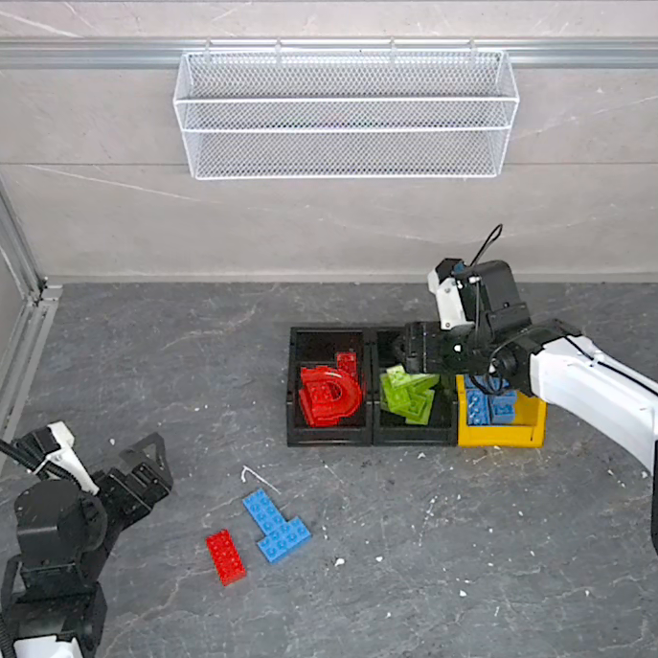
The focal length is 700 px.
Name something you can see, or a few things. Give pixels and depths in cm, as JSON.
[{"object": "red lego brick", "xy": [227, 559], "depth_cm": 89.4}, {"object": "white wire mesh basket", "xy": [425, 121], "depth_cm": 90.3}]
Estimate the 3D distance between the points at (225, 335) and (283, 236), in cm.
20.2
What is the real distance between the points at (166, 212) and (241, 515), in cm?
52.0
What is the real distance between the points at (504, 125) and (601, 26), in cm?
19.6
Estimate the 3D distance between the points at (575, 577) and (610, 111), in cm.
65.8
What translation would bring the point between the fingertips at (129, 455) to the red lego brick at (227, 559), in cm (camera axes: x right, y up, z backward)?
11.1, -14.2, -4.7
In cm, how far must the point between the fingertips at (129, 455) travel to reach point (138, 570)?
16.9
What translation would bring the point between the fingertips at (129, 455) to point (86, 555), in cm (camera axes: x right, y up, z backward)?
0.6, -7.1, 16.4
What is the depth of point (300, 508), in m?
0.960
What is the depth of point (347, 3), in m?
0.894
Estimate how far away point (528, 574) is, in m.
0.900
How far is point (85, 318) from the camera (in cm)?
118.7
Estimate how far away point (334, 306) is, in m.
1.194
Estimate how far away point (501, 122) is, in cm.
90.3
